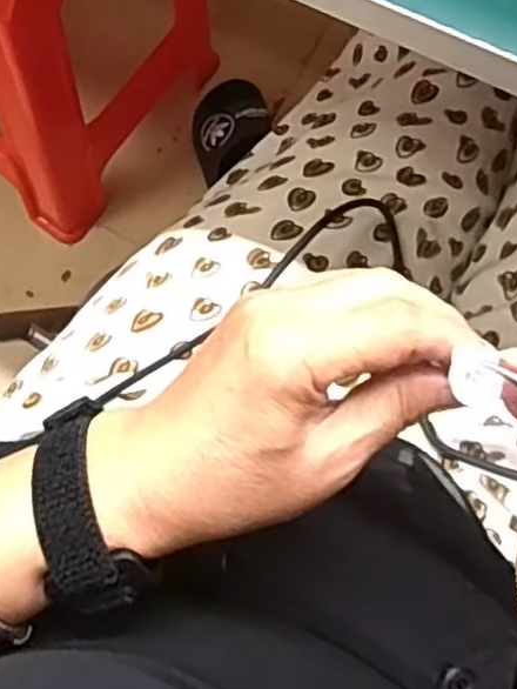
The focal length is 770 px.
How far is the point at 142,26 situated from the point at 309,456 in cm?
91.8

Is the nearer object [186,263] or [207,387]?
[207,387]

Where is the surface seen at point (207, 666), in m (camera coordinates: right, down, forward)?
(-0.022, 0.117, 0.331)

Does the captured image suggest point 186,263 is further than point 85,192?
No

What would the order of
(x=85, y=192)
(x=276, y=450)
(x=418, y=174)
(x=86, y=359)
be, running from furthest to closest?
(x=85, y=192)
(x=418, y=174)
(x=86, y=359)
(x=276, y=450)

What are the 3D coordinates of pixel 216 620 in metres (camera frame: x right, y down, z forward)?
(-0.019, 0.105, 0.344)

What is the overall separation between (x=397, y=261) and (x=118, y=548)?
27.1 centimetres

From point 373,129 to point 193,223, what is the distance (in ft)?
0.449

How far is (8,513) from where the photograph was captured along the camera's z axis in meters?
0.289

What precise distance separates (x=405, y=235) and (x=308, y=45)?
588 millimetres

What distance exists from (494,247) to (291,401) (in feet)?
0.958

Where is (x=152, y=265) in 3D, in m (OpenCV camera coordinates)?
(-0.065, -0.049, 0.468)

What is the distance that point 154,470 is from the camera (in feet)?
0.917

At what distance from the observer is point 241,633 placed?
0.344m

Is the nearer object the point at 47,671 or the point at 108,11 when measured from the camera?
the point at 47,671

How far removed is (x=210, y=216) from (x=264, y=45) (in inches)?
24.81

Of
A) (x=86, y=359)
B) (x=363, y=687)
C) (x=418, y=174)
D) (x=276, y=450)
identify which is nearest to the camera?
(x=276, y=450)

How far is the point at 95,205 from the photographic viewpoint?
3.217 ft

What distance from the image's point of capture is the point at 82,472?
0.285m

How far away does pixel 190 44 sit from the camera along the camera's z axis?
938mm

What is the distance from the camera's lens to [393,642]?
35.4 centimetres

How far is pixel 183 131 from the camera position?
3.362 ft

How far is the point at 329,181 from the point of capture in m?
0.485
